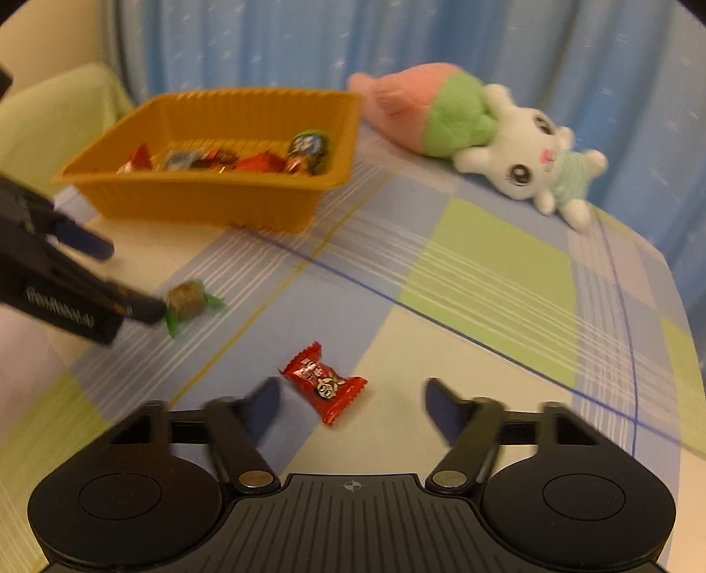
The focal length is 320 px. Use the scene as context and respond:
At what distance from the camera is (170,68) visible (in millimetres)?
753

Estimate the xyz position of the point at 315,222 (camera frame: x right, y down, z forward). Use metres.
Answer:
(-0.031, -0.070, 0.275)

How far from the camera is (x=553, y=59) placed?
1.152ft

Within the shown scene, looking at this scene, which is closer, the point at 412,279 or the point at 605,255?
the point at 412,279

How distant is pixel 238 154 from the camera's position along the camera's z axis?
0.339 m

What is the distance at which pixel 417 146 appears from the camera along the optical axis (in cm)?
37.4

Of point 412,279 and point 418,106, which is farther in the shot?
point 418,106

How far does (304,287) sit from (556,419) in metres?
0.182

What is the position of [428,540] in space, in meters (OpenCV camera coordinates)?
(0.012, 0.037, 0.041)

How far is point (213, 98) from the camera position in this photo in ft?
1.042

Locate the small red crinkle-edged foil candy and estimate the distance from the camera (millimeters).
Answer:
(324, 382), 165 millimeters

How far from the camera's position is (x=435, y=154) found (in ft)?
1.243

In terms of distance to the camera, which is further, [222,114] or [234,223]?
[222,114]

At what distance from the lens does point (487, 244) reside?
290 millimetres

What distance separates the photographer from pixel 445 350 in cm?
20.8

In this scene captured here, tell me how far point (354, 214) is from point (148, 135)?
28.3 cm

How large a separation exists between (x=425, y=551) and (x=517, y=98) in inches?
23.80

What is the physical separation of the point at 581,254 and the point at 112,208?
1.632 ft
